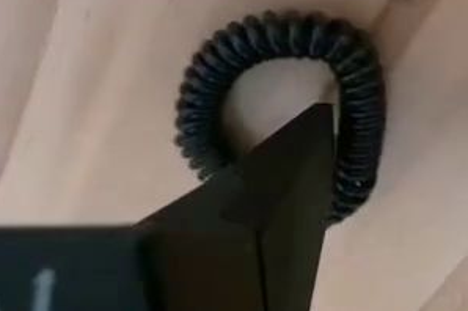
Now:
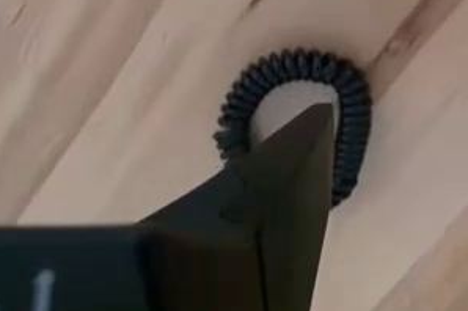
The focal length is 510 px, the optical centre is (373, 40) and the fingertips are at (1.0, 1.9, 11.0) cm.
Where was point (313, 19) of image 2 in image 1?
out of view
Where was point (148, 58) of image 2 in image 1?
[66, 48]
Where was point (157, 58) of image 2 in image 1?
[78, 47]
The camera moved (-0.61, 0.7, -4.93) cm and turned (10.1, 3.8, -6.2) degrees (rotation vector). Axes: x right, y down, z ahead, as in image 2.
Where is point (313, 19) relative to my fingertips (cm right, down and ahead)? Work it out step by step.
In image 1: out of view, so can't triangulate
Depth ≈ 15.2 cm
Right of the camera = (x - centre x) · depth / focal length = (313 - 373) · 15.2 / 510 = -1.8 cm
Down from the camera = (y - centre y) · depth / focal length = (19 - 40) · 15.2 / 510 = -0.6 cm
Offset = (right, down, depth) - fingertips = (-1.8, -0.6, 15.2) - (1.0, 1.9, 11.0) = (-2.8, -2.5, 4.2) cm
Between the fingers? no
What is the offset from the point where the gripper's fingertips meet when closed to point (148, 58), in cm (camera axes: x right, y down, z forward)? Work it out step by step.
In image 1: (66, 48)
Lens distortion: small
Without the rotation = (66, 48) rotated by (-10.1, -3.8, 6.2) degrees = (9, 104)
Shift in x = 9 - 148 = -139 px
Pixels from centre = 9 - 373 = -364 px
Depth = (focal length · move right - pixels from centre · move ahead) / shift = (510 · (-0.61) - (-364) · (-4.93)) / (-139) = (-311.1 - 1794.52) / (-139) = -2105.62 / (-139) = 15.1 cm
Right of the camera = (x - centre x) · depth / focal length = (148 - 373) · 15.1 / 510 = -6.7 cm
Down from the camera = (y - centre y) · depth / focal length = (58 - 40) · 15.1 / 510 = 0.5 cm
Offset = (right, down, depth) - fingertips = (-6.7, 0.5, 15.1) - (1.0, 1.9, 11.0) = (-7.7, -1.4, 4.1) cm
Between the fingers? no
